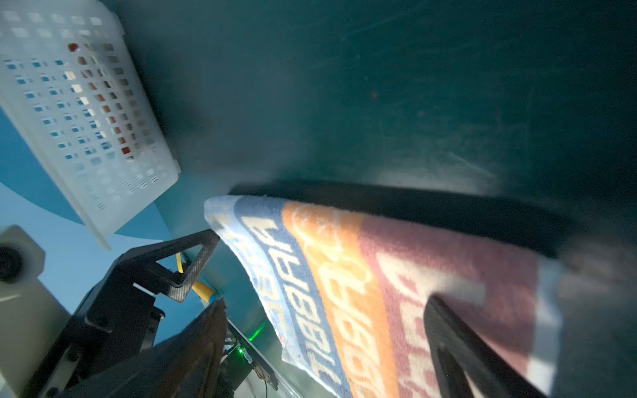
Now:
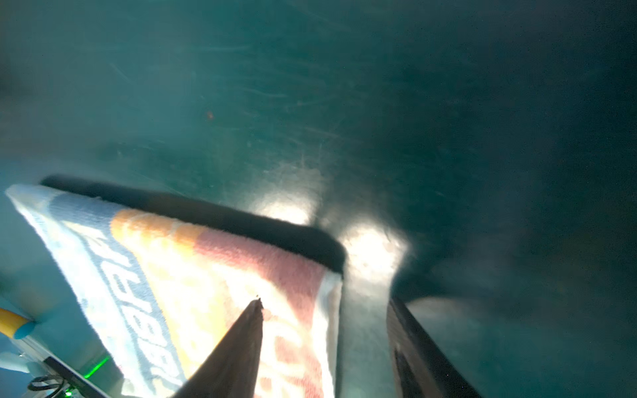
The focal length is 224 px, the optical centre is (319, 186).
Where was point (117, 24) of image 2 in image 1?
[288, 38]
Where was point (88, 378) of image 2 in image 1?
[251, 341]
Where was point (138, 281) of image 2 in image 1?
[299, 263]
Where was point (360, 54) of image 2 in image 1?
out of view
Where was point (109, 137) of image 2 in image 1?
[277, 141]
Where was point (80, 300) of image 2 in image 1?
[251, 279]
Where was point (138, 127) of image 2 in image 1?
[301, 126]
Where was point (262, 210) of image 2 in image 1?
[433, 185]
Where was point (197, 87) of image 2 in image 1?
[362, 69]
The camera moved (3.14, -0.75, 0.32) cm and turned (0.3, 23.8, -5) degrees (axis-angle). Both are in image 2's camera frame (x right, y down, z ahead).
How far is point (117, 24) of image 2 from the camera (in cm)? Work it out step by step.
Match in image 1: (288, 38)
Lens distortion: small, but non-square pixels can throw off triangulation
Depth by eye ≈ 9.2 cm
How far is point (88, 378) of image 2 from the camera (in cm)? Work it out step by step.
Match in image 1: (251, 341)
Lens distortion: small, but non-square pixels can throw off triangulation
Depth by eye ≈ 38.0 cm
